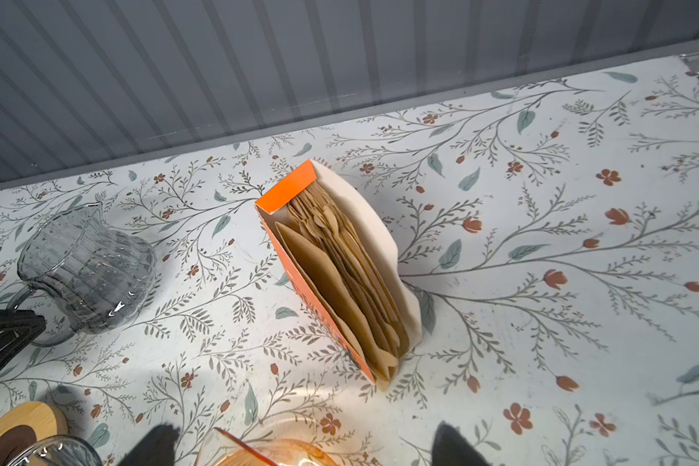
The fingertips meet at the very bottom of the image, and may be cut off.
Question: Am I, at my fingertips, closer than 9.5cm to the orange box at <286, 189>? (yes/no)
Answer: no

